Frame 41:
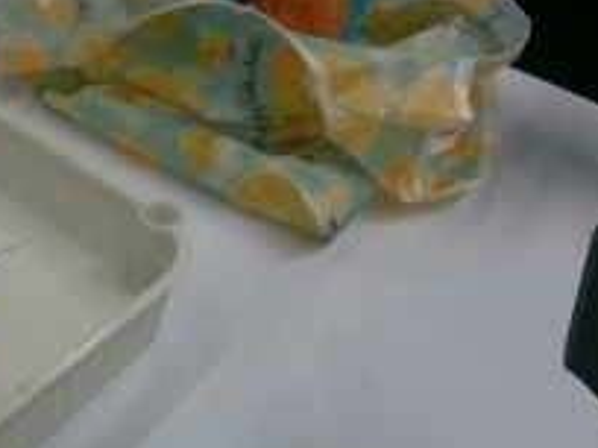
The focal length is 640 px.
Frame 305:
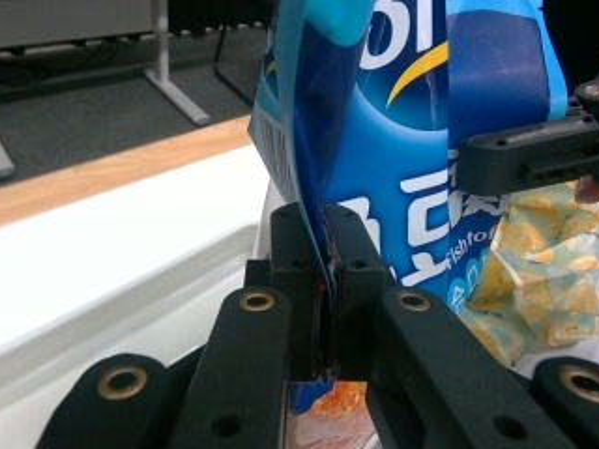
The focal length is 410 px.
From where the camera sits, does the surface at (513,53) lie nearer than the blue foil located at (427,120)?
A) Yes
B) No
B
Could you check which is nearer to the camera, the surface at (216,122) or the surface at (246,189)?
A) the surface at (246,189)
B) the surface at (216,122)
A
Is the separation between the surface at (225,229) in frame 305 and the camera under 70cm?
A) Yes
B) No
A
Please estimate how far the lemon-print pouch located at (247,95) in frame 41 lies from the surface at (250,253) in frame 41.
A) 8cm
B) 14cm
A
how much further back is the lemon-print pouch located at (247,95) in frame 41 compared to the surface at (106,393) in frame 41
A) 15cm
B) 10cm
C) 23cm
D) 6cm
B
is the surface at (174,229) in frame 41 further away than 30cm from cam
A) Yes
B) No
B
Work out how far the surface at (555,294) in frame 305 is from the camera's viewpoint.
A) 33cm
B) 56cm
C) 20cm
A
